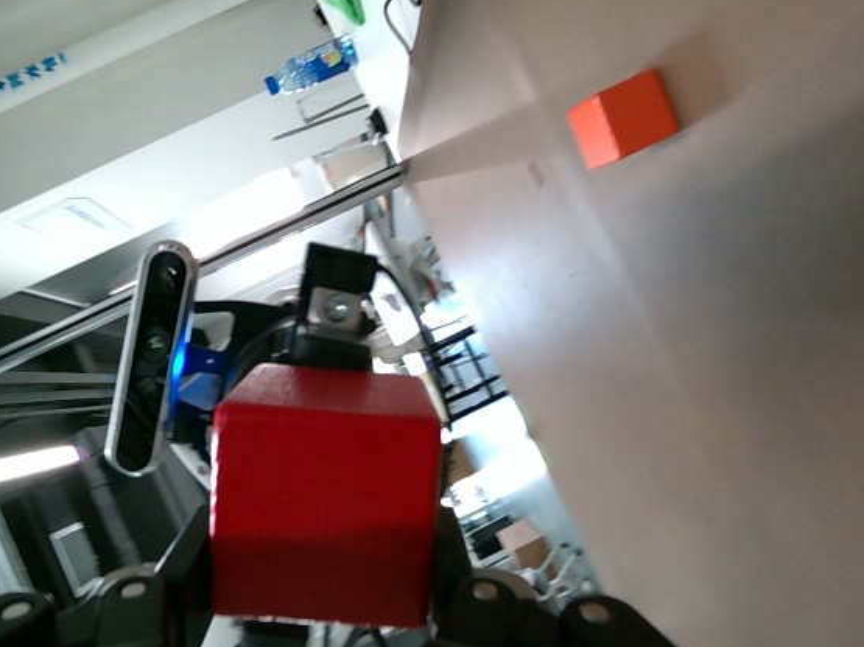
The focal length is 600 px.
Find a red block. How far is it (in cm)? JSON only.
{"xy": [326, 453], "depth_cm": 13.3}
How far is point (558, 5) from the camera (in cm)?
49.9
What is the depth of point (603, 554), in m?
1.174
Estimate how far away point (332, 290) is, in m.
0.260
